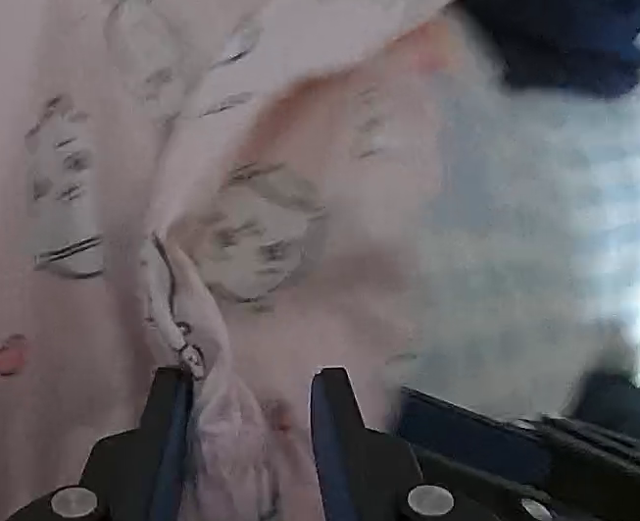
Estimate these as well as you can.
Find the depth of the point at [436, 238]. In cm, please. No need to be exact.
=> 27
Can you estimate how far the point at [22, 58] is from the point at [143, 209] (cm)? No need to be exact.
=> 5
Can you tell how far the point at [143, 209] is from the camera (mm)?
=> 142
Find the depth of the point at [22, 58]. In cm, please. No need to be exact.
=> 12
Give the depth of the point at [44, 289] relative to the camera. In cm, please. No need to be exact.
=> 12
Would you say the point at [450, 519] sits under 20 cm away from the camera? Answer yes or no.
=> Yes.
